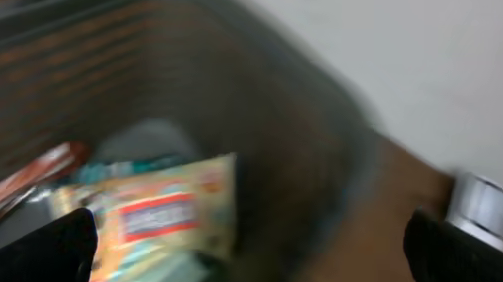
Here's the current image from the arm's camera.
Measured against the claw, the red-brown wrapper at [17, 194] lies left.
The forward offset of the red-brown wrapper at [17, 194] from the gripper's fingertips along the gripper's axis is 0.222 m.
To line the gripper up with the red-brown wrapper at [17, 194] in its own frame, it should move 0.268 m to the left and 0.177 m down.
